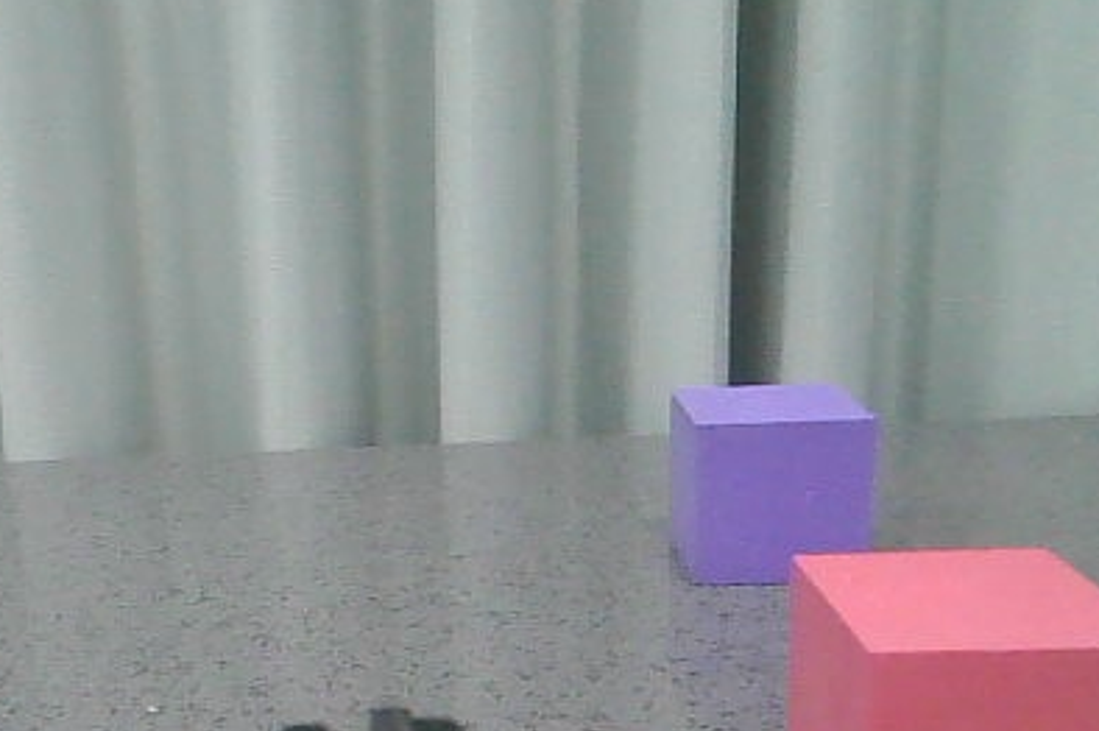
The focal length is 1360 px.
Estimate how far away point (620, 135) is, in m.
0.687
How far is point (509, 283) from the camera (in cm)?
69.6
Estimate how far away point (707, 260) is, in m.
0.685
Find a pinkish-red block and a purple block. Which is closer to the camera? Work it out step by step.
Pinkish-red block: pixel (977, 690), depth ≈ 28.1 cm
Purple block: pixel (771, 464), depth ≈ 47.6 cm
Depths: 28.1 < 47.6
Closer to the camera: pinkish-red block
